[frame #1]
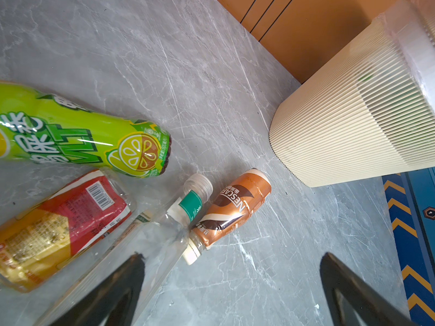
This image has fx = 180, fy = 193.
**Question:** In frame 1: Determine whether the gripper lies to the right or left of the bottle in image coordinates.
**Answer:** right

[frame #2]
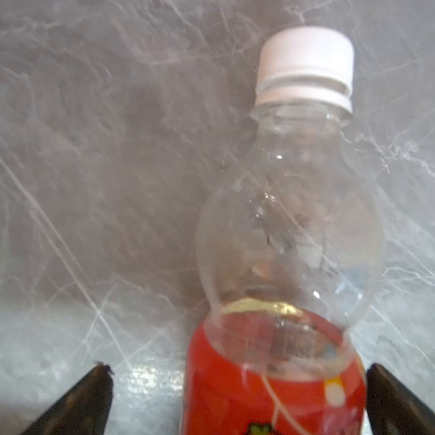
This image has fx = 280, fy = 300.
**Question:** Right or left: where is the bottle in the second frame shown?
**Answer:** right

